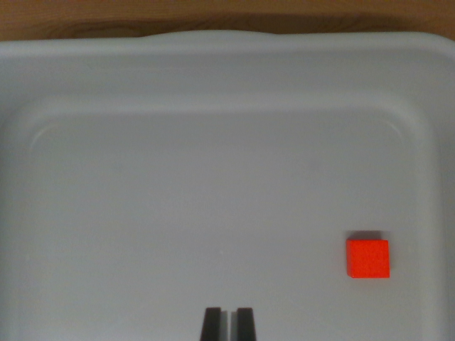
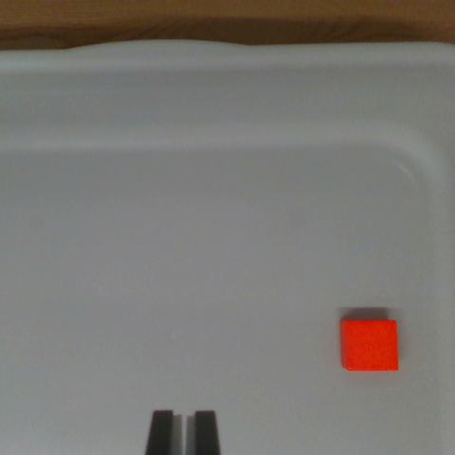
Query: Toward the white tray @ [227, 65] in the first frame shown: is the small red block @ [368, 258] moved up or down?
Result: up
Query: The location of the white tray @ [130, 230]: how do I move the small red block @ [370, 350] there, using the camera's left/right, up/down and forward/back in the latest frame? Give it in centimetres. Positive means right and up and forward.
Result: [-21.3, 10.5, 3.3]
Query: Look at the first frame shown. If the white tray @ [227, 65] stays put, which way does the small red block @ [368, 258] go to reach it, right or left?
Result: left
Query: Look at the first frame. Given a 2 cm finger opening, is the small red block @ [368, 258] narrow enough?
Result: No.
